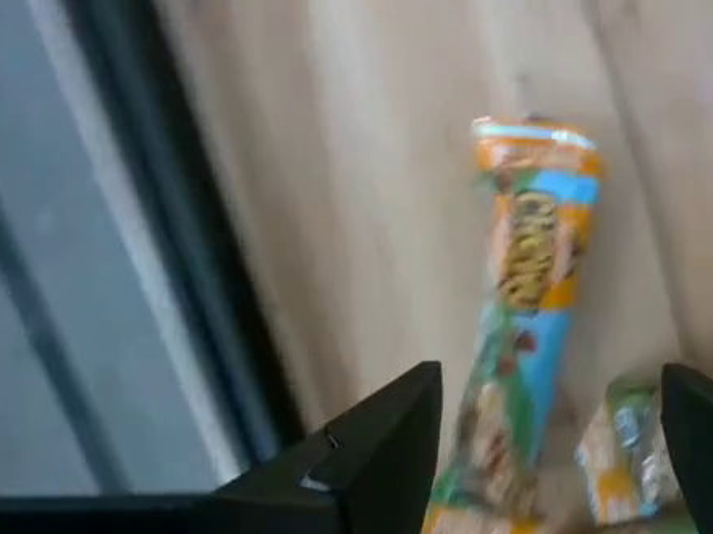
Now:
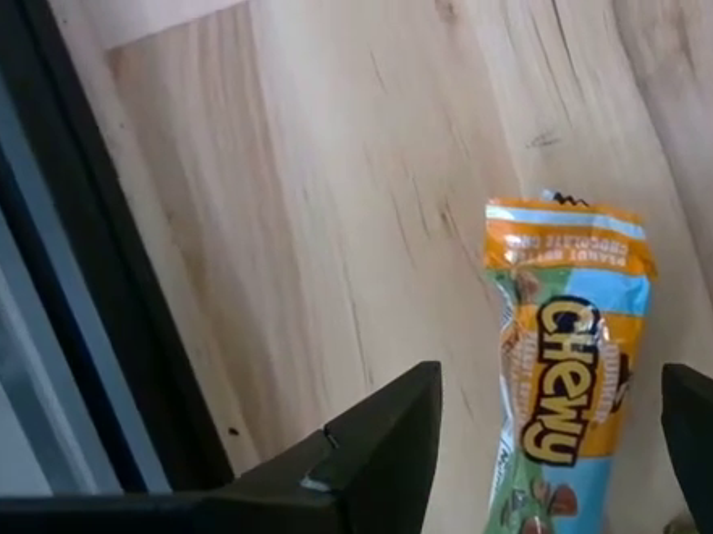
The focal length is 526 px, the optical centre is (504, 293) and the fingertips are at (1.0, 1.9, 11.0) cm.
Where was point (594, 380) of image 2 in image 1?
[554, 250]
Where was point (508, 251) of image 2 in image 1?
[492, 159]
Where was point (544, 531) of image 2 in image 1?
[512, 365]
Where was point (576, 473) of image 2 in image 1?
[538, 321]
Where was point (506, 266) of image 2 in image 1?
[491, 169]
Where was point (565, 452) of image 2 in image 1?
[529, 303]
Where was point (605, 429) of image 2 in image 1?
[561, 289]
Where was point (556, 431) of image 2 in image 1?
[524, 287]
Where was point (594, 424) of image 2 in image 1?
[552, 284]
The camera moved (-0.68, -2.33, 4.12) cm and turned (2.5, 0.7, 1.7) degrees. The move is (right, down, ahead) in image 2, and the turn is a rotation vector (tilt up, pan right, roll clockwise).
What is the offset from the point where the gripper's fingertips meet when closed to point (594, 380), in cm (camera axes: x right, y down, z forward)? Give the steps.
Match in image 1: (554, 250)
Lens distortion: small
Without the rotation = (554, 250) rotated by (-2.5, -0.7, -1.7) degrees = (546, 272)
Shift in y = 272 - 380 = -108 px
Pixels from centre = 272 - 293 = -21 px
Depth = (focal length · move down - pixels from centre · move ahead) / shift = (526 · (-2.33) - (-21) · 4.12) / (-108) = (-1225.58 - (-86.52)) / (-108) = -1139.06 / (-108) = 10.5 cm
Right of the camera = (x - centre x) · depth / focal length = (594 - 504) · 10.5 / 526 = 1.8 cm
Down from the camera = (y - centre y) · depth / focal length = (380 - 293) · 10.5 / 526 = 1.7 cm
From the fingertips = (right, down, depth) - fingertips = (1.8, 1.7, 10.5) - (1.0, 1.9, 11.0) = (0.8, -0.2, -0.5) cm
If I closed now, would that point be between the fingertips? yes
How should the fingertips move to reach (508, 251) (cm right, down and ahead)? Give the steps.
Match in image 1: (492, 159)
Lens distortion: small
Without the rotation = (492, 159) rotated by (-2.5, -0.7, -1.7) degrees = (482, 184)
Shift in y = 184 - 251 = -67 px
Pixels from centre = 184 - 293 = -109 px
Depth = (focal length · move down - pixels from centre · move ahead) / shift = (526 · (-2.33) - (-109) · 4.12) / (-67) = (-1225.58 - (-449.08)) / (-67) = -776.5 / (-67) = 11.6 cm
Right of the camera = (x - centre x) · depth / focal length = (508 - 504) · 11.6 / 526 = 0.1 cm
Down from the camera = (y - centre y) · depth / focal length = (251 - 293) · 11.6 / 526 = -0.9 cm
From the fingertips = (right, down, depth) - fingertips = (0.1, -0.9, 11.6) - (1.0, 1.9, 11.0) = (-0.9, -2.8, 0.6) cm
If I closed now, would that point be between the fingertips? no
